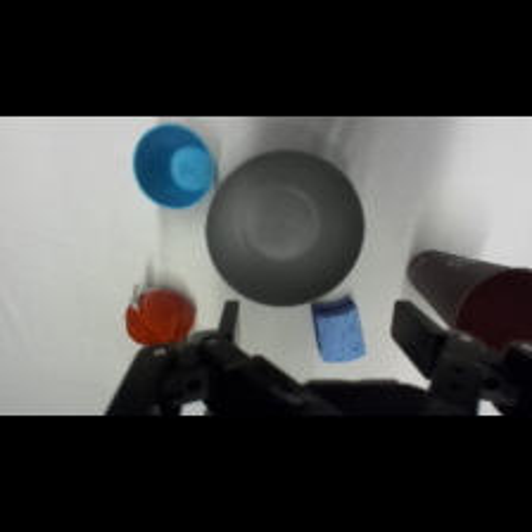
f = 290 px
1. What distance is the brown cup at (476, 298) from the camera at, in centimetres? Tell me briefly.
The distance between the lens and the brown cup at (476, 298) is 33.6 centimetres.
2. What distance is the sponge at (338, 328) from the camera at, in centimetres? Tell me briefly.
The distance between the lens and the sponge at (338, 328) is 37.8 centimetres.
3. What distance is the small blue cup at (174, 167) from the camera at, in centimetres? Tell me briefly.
The distance between the lens and the small blue cup at (174, 167) is 36.2 centimetres.
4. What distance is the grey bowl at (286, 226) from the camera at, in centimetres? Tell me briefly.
The distance between the lens and the grey bowl at (286, 226) is 37.9 centimetres.
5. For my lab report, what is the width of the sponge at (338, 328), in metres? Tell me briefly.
The sponge at (338, 328) is roughly 0.056 metres across.
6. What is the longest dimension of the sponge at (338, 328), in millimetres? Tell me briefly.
The true length of the sponge at (338, 328), not its pixel size, is 80 millimetres.
